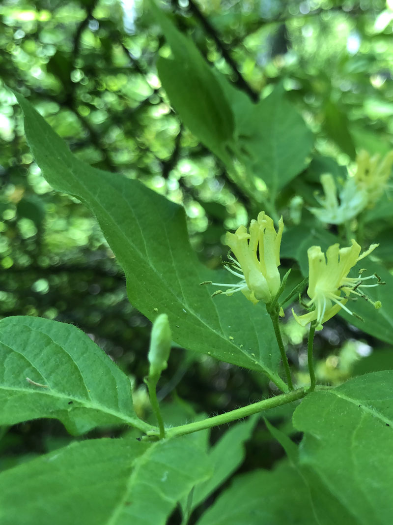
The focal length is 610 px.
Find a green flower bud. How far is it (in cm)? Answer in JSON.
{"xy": [159, 345], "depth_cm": 9.9}
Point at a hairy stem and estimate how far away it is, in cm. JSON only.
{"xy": [237, 414], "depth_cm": 10.4}
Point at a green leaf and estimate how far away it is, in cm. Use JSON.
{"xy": [159, 258], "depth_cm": 12.4}
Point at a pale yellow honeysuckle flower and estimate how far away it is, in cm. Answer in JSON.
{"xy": [254, 260], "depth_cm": 11.8}
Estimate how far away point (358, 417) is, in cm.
9.8
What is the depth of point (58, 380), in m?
0.104
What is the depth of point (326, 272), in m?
0.115
